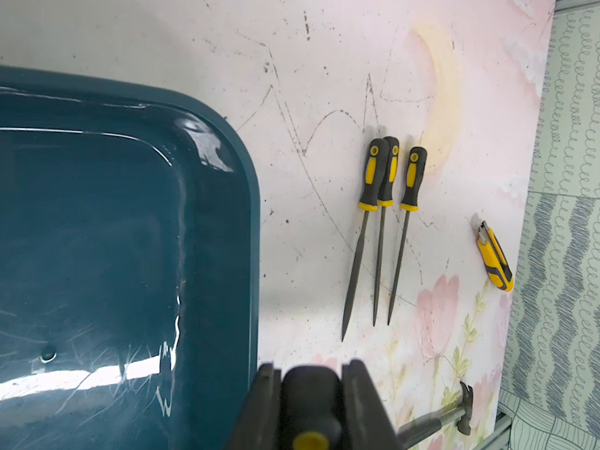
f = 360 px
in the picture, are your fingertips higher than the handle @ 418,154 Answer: No
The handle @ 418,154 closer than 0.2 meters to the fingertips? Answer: No
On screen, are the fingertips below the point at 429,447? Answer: No
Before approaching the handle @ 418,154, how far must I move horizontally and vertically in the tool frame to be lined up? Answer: 0.110 meters right; 0.054 meters down
